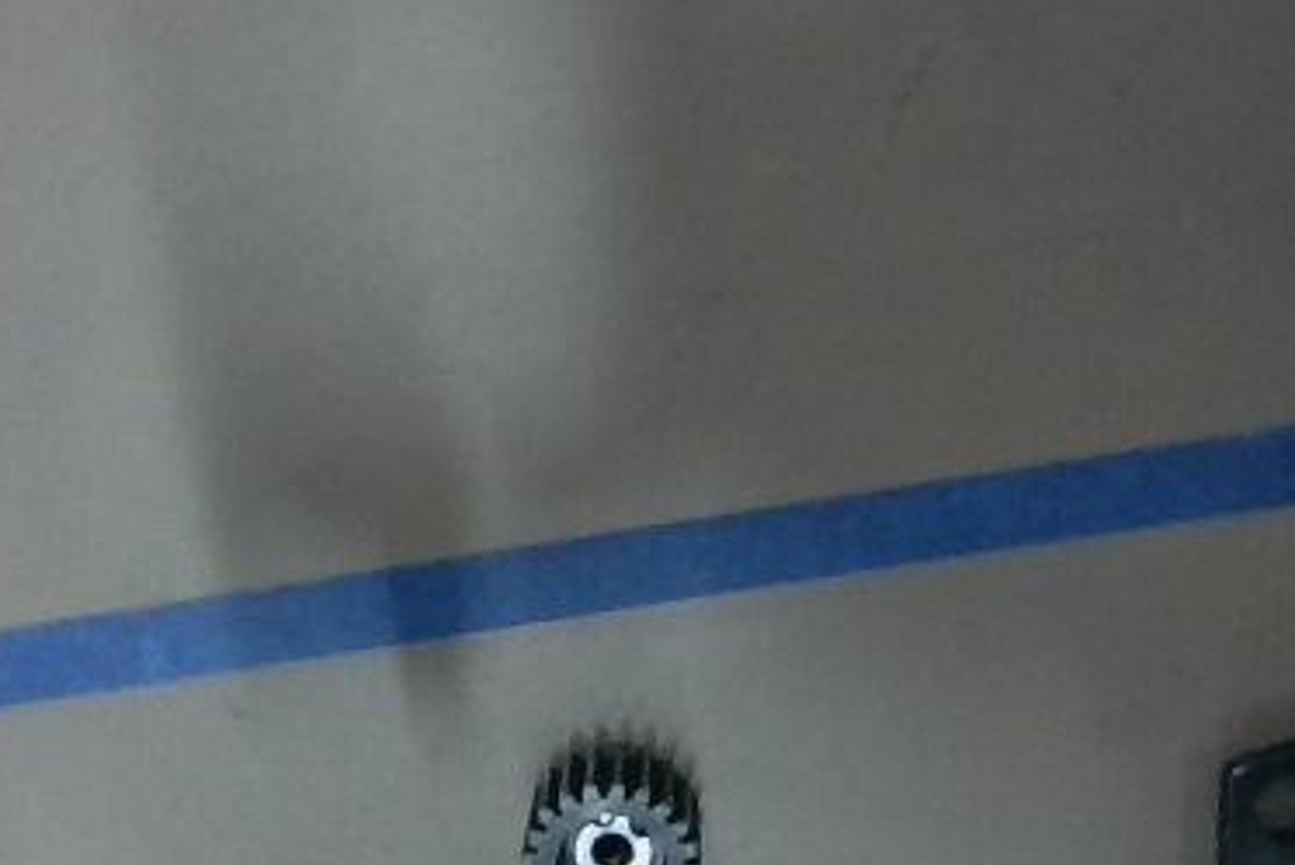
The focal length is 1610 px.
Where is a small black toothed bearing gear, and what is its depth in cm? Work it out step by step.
Pixel: (609, 845)
Opposite edges: (525, 840), (699, 840)
Apparent span = 699 - 525 = 174 px
Actual span ≈ 2.1 cm
Depth = focal length · actual span / apparent span = 1610 · 2.1 / 174 = 19.4 cm
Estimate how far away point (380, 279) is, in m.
0.189
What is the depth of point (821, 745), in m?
0.199
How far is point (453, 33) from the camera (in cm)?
18.3
